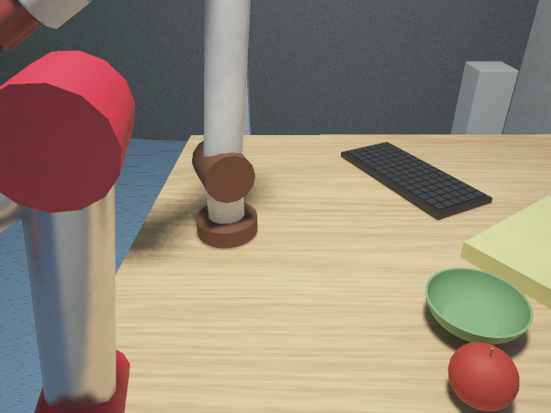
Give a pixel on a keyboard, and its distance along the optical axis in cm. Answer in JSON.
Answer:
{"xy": [417, 180], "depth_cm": 83.6}

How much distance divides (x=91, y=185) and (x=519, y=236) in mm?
641

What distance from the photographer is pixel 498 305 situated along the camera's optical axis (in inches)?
21.56

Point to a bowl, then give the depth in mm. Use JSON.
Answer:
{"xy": [478, 305], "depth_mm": 559}

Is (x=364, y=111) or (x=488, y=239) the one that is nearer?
(x=488, y=239)

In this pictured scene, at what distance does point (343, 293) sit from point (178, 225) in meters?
0.314

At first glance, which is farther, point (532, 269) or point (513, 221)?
point (513, 221)

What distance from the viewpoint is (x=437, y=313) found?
501 millimetres

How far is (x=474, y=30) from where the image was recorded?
7.965 ft

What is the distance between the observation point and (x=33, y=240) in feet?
0.747

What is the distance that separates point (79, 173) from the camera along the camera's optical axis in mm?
198

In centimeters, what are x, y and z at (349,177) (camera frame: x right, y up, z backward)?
(15.4, 6.0, -88.6)

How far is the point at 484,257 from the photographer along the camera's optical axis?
2.028ft

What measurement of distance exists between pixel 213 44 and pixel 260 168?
1.320ft

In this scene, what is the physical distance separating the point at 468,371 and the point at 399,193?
0.442 m

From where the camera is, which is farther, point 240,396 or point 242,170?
point 242,170

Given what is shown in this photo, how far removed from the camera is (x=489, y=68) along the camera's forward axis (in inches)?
66.03

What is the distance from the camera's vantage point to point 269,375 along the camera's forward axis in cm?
47.7

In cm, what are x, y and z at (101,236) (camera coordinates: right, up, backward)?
(-9.7, -1.6, -23.8)
